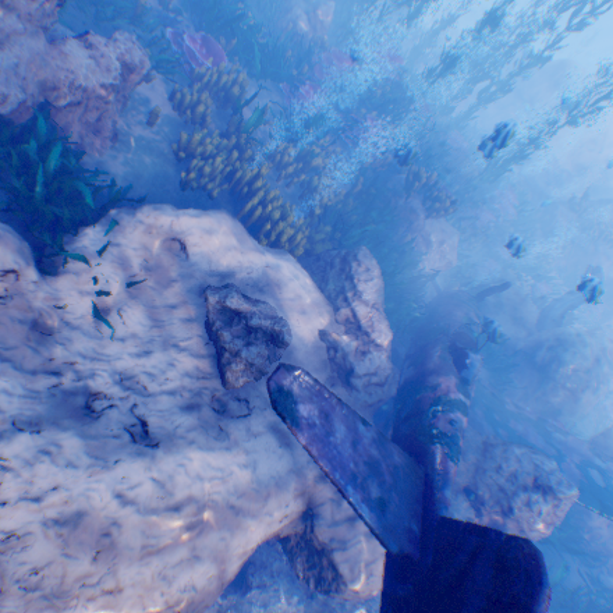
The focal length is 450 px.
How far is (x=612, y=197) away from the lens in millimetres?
28200

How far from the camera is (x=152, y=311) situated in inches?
248

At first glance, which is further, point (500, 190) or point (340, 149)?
point (500, 190)

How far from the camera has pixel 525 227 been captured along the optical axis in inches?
821

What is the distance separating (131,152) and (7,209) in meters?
2.89

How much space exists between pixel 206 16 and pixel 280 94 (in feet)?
9.15

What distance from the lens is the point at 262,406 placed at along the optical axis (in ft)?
21.4

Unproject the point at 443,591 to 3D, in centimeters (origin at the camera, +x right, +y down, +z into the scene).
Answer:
(128, 272, 441)

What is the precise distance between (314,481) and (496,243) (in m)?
16.2

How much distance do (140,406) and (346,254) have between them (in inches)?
206

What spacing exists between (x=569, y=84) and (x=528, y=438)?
82.4 ft

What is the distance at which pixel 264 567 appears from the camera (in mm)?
7774

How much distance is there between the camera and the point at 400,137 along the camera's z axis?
571 inches

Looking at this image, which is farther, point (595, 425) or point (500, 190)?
point (500, 190)

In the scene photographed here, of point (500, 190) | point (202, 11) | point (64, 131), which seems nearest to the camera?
point (64, 131)

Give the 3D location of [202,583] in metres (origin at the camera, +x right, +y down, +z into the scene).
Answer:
(-1.19, 3.12, 4.92)

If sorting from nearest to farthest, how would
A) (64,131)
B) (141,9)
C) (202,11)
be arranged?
(64,131) < (141,9) < (202,11)

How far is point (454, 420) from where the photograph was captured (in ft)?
23.2

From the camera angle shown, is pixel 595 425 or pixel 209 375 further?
pixel 595 425

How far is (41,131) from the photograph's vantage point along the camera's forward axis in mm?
6088

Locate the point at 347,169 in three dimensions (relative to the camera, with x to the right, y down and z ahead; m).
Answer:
(1.12, -3.99, 13.16)

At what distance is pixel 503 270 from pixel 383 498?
16119 millimetres

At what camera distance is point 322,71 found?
1416 centimetres
